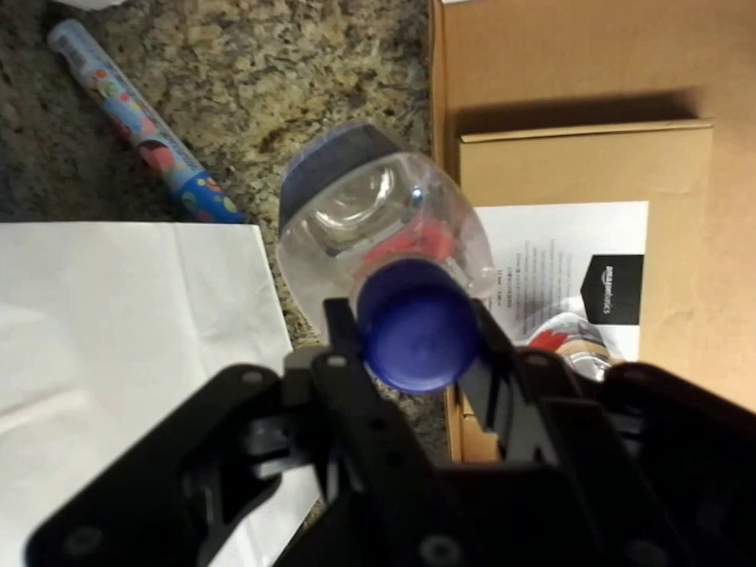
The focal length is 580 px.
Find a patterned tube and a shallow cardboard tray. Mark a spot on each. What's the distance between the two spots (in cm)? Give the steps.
Patterned tube: at (149, 142), depth ≈ 49.2 cm
Shallow cardboard tray: at (583, 56), depth ≈ 41.2 cm
Offset in the image plane ≈ 33.4 cm
Depth offset = 49.2 - 41.2 = 8.0 cm
Total distance = √(offset in the image plane² + depth offset²) = √(33.4² + 8.0²) = 34.3 cm
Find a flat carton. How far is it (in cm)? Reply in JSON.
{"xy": [668, 172], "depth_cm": 39.6}
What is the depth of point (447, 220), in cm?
20.3
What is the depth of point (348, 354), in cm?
13.5
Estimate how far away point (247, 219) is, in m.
0.522
